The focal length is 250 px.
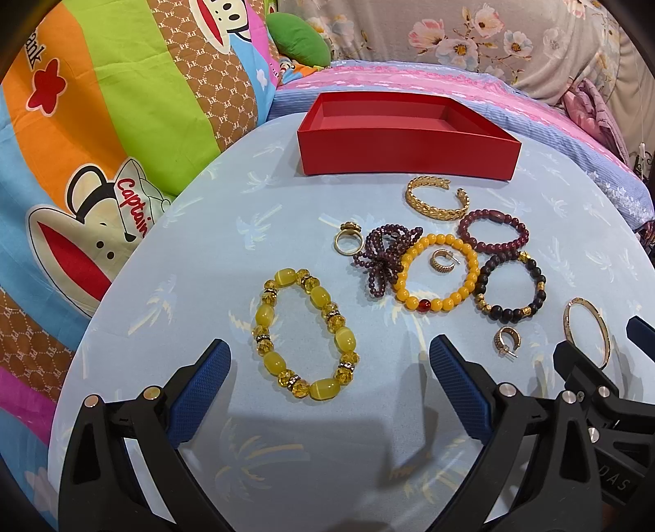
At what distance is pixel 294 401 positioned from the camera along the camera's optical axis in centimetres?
11.1

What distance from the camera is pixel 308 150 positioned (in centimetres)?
22.6

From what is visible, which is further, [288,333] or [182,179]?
[182,179]

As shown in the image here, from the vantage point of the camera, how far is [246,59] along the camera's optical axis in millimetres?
343

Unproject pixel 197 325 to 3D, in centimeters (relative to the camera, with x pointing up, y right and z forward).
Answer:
(-3.8, -8.3, 14.3)

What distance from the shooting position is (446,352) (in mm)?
94

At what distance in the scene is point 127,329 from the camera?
141 mm

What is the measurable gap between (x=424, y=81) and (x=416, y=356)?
79.5 centimetres

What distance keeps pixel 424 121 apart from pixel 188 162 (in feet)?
1.27

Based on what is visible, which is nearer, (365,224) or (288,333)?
(288,333)

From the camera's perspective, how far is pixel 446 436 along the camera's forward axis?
90mm

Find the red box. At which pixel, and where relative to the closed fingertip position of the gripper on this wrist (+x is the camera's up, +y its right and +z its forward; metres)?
(405, 157), offset (0.142, 0.077, 0.094)

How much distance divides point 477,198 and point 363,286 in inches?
6.07

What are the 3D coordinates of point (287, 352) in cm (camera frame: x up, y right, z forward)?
(-4.7, -2.2, 13.0)

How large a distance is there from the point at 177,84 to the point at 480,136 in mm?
385

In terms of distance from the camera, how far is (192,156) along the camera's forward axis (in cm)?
28.8

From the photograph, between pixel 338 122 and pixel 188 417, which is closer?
pixel 188 417

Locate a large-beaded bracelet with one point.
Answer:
(305,334)

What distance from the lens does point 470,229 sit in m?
0.18
